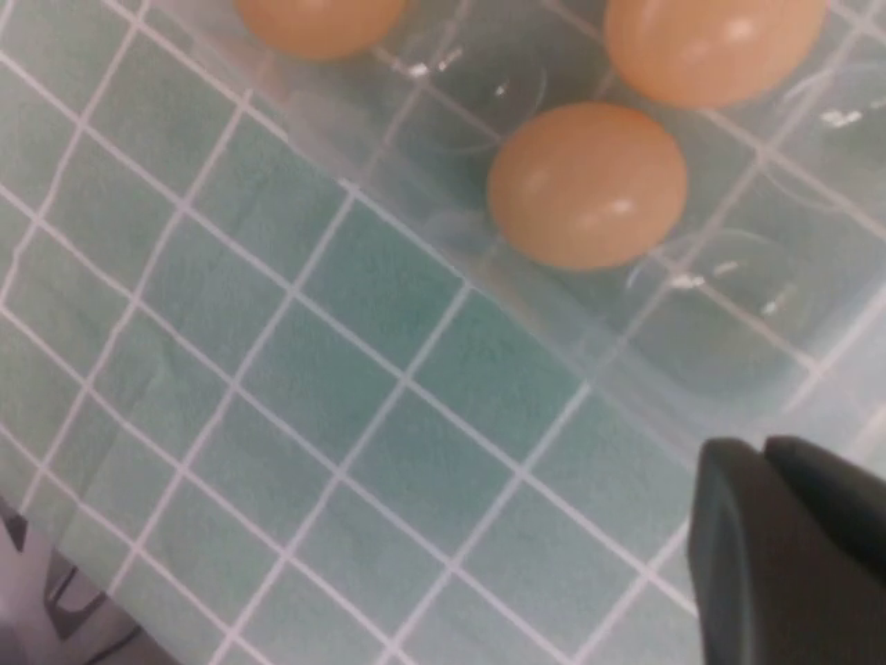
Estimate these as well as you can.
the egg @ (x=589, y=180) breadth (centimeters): 5
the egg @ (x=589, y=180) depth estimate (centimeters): 21
